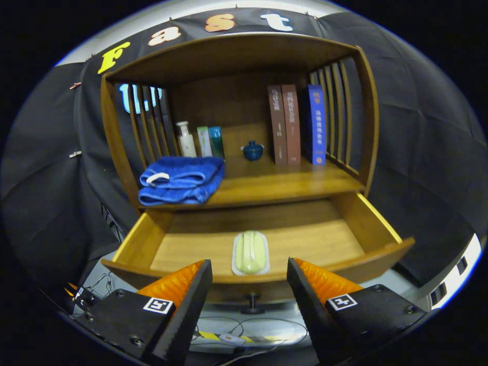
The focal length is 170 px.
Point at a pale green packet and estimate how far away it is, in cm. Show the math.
Position in the image: (251, 253)
Endpoints: (232, 253), (269, 252)
Size in the image = √((269 − 232)² + (253 − 252)²) = 37 px
True size ≈ 7.4 cm
Distance from the camera = focal length × true size ÷ size in the image = 170 × 7.4 ÷ 37 = 34.0 cm
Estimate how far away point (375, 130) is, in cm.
24.4
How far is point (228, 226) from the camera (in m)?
0.445
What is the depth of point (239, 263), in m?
0.305
